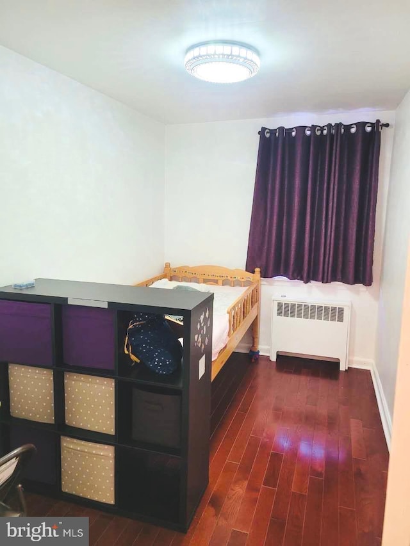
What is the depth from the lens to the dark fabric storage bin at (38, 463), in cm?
210.5
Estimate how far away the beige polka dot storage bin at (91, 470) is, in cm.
199.6
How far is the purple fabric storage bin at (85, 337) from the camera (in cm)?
195.0
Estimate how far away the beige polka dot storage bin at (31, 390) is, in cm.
205.7
